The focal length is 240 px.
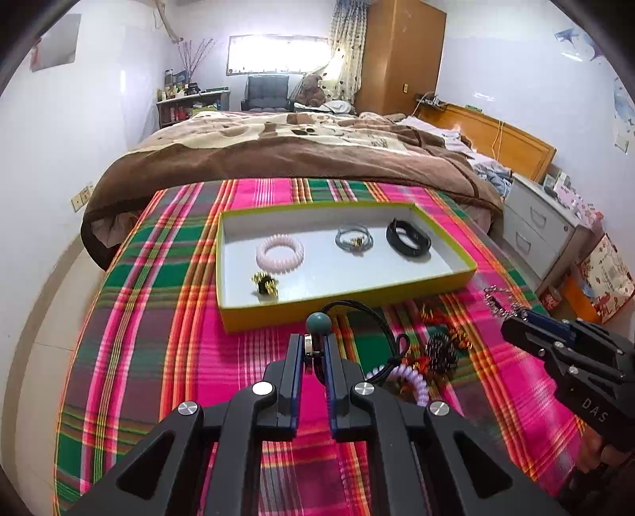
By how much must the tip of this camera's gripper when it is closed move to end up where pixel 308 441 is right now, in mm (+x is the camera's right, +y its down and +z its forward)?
(-4, 76, 7)

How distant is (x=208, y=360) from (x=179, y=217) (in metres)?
0.239

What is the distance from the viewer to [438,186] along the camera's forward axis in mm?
779

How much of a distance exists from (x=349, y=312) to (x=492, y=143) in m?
1.777

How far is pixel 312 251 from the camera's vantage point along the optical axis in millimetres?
279

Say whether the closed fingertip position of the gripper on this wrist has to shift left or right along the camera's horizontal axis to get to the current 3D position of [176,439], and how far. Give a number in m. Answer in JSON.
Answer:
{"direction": "left", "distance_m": 0.040}

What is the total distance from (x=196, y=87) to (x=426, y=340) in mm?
2889

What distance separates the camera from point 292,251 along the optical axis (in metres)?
0.273

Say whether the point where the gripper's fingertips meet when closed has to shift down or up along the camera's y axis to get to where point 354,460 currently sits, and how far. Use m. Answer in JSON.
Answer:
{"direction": "down", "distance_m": 0.088}

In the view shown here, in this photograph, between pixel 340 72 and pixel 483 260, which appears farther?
pixel 340 72

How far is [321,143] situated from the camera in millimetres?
857

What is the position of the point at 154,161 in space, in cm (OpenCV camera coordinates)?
(-51.1, -37.0, 58.9)

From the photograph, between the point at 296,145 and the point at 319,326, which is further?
the point at 296,145

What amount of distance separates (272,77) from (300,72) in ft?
1.077

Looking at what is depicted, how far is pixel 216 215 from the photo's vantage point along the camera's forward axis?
323mm

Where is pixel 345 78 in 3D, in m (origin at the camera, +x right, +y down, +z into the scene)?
(0.355, -2.267, 2.070)

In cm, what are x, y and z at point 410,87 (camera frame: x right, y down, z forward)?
(90.1, -178.6, 164.2)

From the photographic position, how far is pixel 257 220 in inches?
11.39

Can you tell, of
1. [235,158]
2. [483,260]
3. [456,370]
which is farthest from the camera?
[235,158]

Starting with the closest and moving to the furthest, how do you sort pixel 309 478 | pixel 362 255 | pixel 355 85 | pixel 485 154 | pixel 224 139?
pixel 309 478 < pixel 362 255 < pixel 224 139 < pixel 485 154 < pixel 355 85

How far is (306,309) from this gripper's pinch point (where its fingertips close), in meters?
0.065

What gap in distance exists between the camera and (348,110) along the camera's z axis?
2201 mm

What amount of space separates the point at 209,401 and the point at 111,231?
0.888 meters

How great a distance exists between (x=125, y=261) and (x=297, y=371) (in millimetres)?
270

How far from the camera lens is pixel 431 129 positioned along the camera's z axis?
1440 millimetres

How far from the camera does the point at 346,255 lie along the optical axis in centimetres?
27.9

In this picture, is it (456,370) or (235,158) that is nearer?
(456,370)
